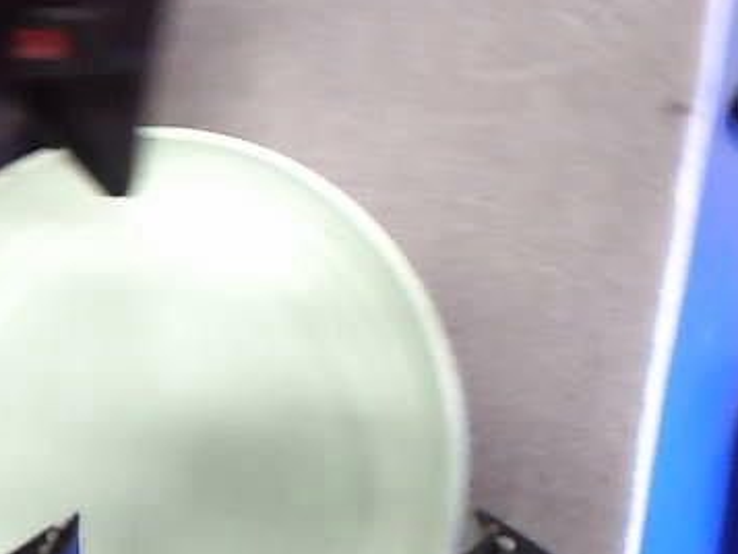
How distant is point (581,253) from the green plate seen at (158,482) in cm? Roughly is fine.
Answer: about 16 centimetres
As seen in the photo, which lies farther from the camera: point (426,362) or point (480,170)?
Answer: point (480,170)
If you measured from the camera, would point (304,17) or point (608,255) be closer?
Answer: point (608,255)
How long would a straight line from point (1,495) to point (426,362) be in cm? Roughly is fine.
Answer: about 14 centimetres
Would the green plate seen at (158,482) be more than 10 centimetres from the camera in this shot? (Y/N)
Answer: Y
Now find how far point (608,255) is from point (304,17). Give it in cm. Roughly is fine.
Answer: about 16 centimetres
How far from the camera would you say point (652,180) is in cm? Roughly is fine.
Answer: about 34 centimetres
In this image, which is closer: point (1,495) or point (581,253)?
Answer: point (1,495)
